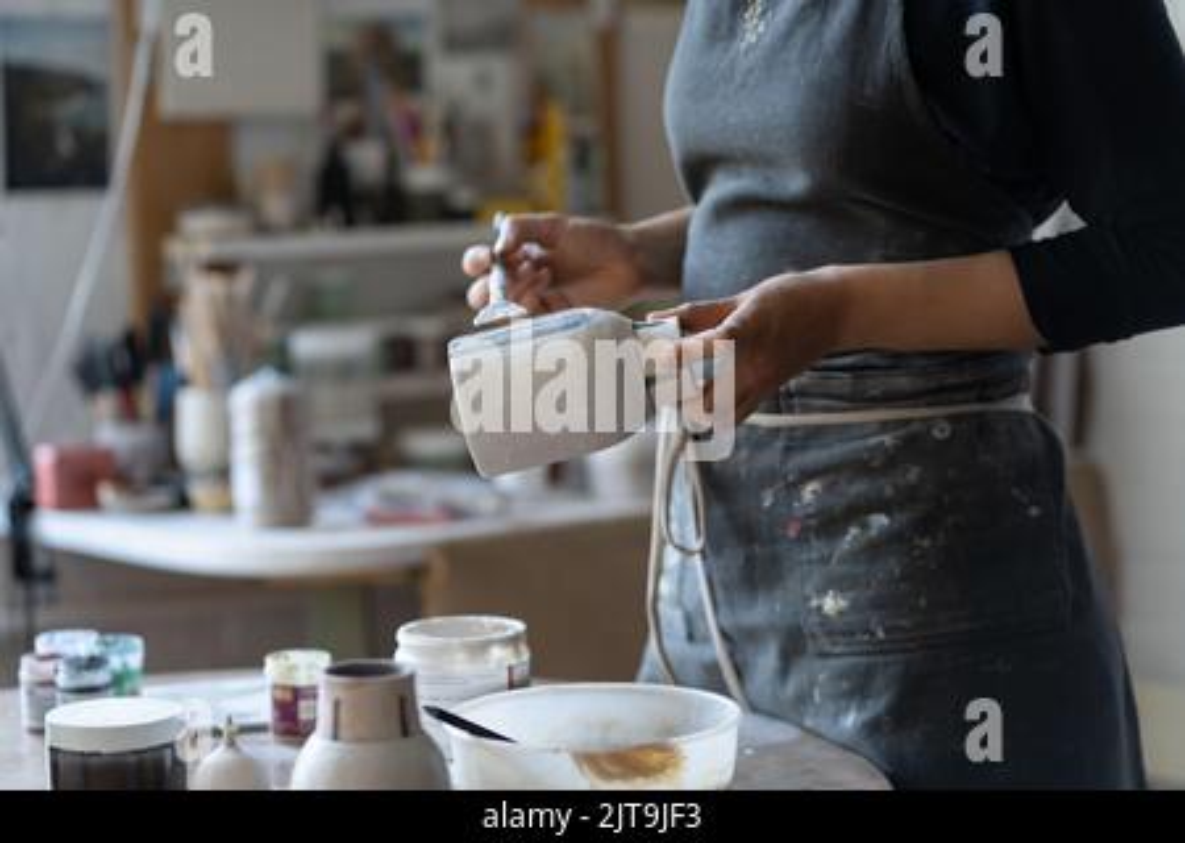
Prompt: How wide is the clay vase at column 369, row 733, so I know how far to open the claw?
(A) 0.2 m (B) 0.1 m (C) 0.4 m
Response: B

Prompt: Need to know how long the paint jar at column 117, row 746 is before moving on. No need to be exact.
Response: 0.1 m

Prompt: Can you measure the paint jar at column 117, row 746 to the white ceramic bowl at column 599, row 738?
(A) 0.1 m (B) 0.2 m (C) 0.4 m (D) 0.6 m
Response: C

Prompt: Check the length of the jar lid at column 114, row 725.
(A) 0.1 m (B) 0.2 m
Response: A

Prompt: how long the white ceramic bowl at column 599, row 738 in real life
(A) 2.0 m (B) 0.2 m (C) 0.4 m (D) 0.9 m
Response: B

